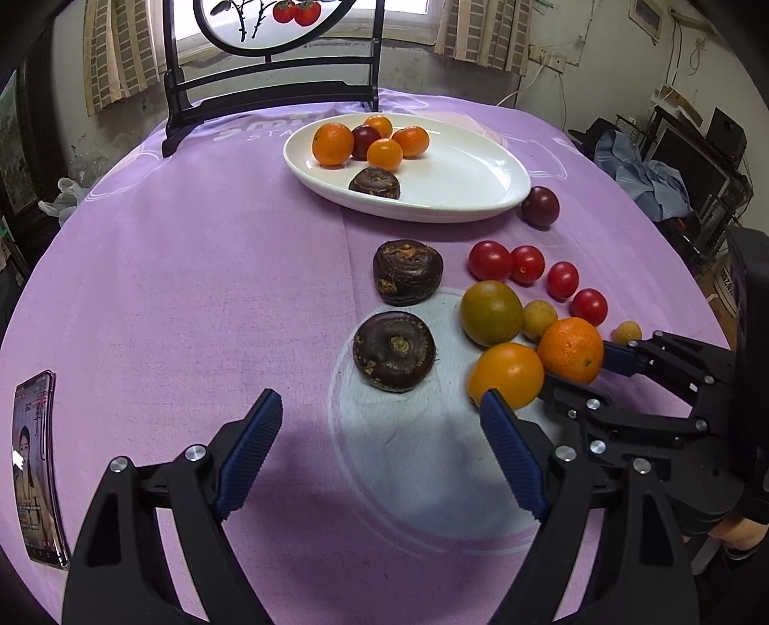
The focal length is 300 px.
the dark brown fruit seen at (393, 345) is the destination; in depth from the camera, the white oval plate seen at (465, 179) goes closer
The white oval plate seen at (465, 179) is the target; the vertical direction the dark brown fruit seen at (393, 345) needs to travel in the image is up.
